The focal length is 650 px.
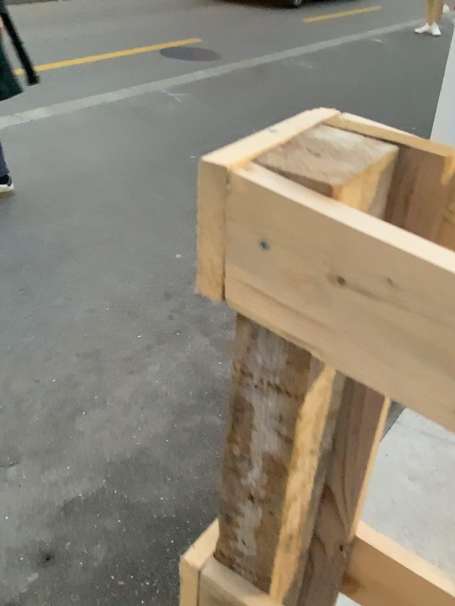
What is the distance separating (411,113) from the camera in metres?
3.44

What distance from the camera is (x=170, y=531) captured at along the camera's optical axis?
157 centimetres

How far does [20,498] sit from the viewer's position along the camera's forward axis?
1.64 meters

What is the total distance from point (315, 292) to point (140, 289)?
2.15m

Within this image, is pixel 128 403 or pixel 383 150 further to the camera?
pixel 128 403

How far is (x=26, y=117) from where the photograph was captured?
4695 mm

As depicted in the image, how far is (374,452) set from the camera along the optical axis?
127cm

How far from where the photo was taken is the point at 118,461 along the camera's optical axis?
177cm

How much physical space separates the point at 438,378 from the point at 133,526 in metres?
1.26

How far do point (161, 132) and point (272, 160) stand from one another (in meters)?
4.09

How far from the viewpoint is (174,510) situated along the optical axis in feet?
5.33

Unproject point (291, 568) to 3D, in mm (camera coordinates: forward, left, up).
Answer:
(770, -76, -318)

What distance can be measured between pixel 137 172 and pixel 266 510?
3308 millimetres

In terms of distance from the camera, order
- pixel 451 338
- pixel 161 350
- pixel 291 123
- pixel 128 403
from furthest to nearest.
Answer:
pixel 161 350
pixel 128 403
pixel 291 123
pixel 451 338

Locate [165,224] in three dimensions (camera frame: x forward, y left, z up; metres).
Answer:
(3.19, 0.30, 0.38)

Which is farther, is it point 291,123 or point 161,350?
point 161,350

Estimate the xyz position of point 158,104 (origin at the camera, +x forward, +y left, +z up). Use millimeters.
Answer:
(5021, 524, 1514)

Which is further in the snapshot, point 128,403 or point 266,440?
point 128,403

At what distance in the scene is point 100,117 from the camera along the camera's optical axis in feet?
15.7

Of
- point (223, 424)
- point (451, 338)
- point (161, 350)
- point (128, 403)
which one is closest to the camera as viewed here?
point (451, 338)

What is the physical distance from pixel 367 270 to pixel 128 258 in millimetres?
2447

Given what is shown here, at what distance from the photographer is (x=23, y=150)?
4.10m

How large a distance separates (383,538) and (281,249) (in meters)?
0.53
